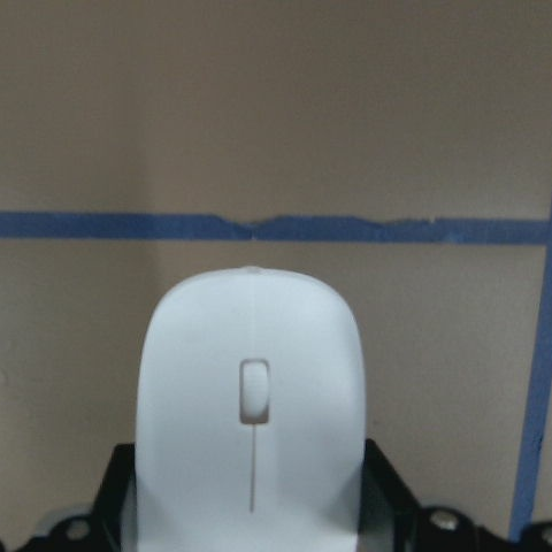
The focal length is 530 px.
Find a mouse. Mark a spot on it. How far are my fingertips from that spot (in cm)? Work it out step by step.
Where the fingertips would meet: at (242, 468), depth ≈ 16.0 cm
Mouse: at (251, 420), depth ≈ 13.6 cm
Forward = object depth - fingertip depth = 13.6 - 16.0 = -2.4 cm
Right of the fingertips ≈ 0.0 cm
Down from the fingertips ≈ -2.1 cm
Straight-line distance = √(forward² + right² + down²) = √((-2.4)² + 0.0² + (-2.1)²) = 3.2 cm
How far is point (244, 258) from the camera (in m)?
0.209
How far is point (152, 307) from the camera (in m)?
0.211
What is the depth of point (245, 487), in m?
0.137
